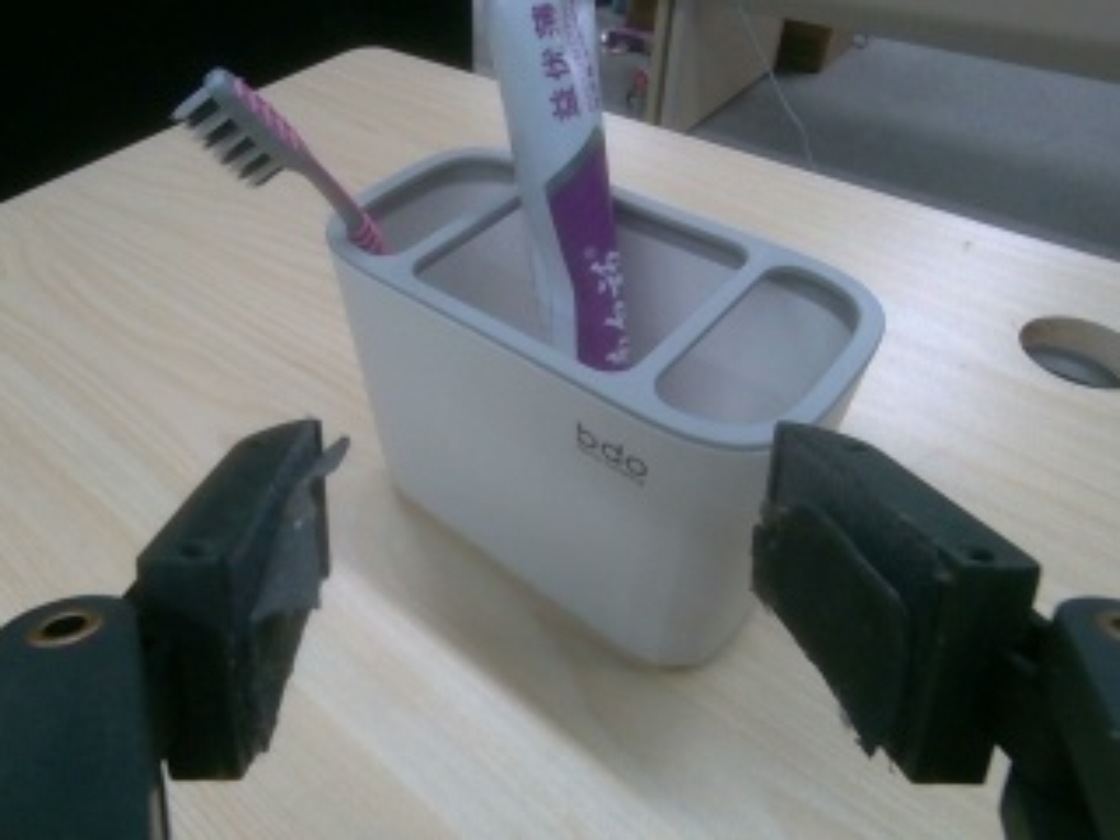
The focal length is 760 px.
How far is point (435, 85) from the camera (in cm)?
56.9
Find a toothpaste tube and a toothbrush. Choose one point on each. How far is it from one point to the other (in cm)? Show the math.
Toothpaste tube: at (540, 78), depth ≈ 19.4 cm
Toothbrush: at (225, 113), depth ≈ 17.6 cm
Gap in the image plane ≈ 7.7 cm
Depth gap = 19.4 - 17.6 = 1.8 cm
Distance = √(gap in the image plane² + depth gap²) = √(7.7² + 1.8²) = 7.9 cm
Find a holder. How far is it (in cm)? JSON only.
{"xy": [586, 467], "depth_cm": 19.0}
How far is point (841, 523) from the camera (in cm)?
8.3
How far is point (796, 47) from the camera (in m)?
2.01
